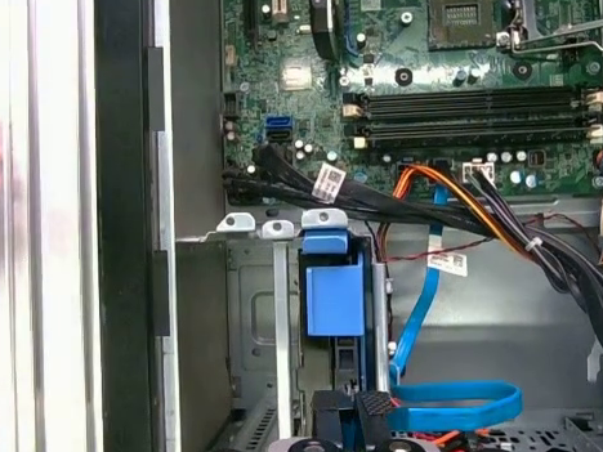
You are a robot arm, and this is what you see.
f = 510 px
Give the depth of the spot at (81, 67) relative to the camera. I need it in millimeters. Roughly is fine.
The depth at the spot at (81, 67) is 380 millimeters.
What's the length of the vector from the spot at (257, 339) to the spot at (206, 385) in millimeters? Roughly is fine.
The vector from the spot at (257, 339) to the spot at (206, 385) has a length of 71 millimeters.
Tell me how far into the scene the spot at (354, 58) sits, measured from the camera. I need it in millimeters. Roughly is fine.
The spot at (354, 58) sits 333 millimeters from the camera.
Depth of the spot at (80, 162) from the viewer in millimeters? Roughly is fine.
From the viewpoint of this photo, the spot at (80, 162) is 379 millimeters away.
